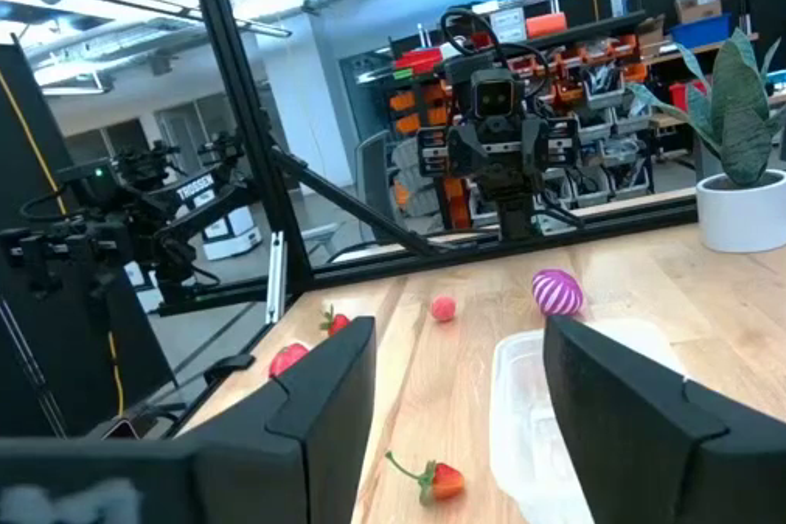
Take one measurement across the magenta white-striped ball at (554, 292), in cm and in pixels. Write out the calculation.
Physical span ~ 4.9 cm
Edge pixels: (533, 292), (581, 292)
Apparent span = 581 - 533 = 48 px
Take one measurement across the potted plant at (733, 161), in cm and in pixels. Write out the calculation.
Physical span ~ 23.4 cm
Edge pixels: (732, 36), (735, 251)
Apparent span = sqrt((735 - 732)**2 + (251 - 36)**2) = 215 px
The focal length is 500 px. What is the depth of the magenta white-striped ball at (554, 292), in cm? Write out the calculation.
Depth = focal length * physical span / apparent span = 500 * 4.9 / 48 = 51.0 cm
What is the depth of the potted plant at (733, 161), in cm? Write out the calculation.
Depth = focal length * physical span / apparent span = 500 * 23.4 / 215 = 54.4 cm
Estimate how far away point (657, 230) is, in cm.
70.2
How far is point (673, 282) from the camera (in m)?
0.545
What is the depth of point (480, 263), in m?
0.761
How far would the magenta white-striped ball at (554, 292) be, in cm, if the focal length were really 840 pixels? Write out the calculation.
Depth = focal length * physical span / apparent span = 840 * 4.9 / 48 = 85.8 cm
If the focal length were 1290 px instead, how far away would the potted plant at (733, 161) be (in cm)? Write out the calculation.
Depth = focal length * physical span / apparent span = 1290 * 23.4 / 215 = 140.4 cm
